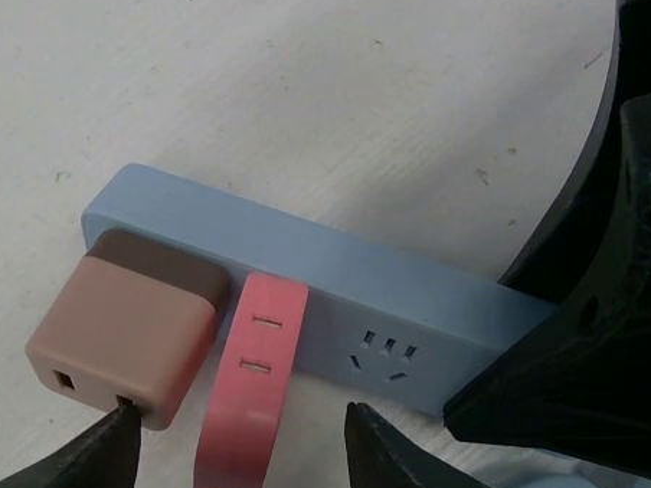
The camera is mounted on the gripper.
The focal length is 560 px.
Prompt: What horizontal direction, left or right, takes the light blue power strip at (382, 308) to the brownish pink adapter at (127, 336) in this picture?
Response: left

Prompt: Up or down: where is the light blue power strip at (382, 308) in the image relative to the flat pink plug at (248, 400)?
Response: up

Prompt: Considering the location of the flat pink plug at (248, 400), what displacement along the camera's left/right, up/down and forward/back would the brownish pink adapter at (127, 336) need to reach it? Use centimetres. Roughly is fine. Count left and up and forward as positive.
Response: [-3, -1, -2]

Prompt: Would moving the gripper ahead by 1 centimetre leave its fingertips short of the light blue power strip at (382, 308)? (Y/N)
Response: Y

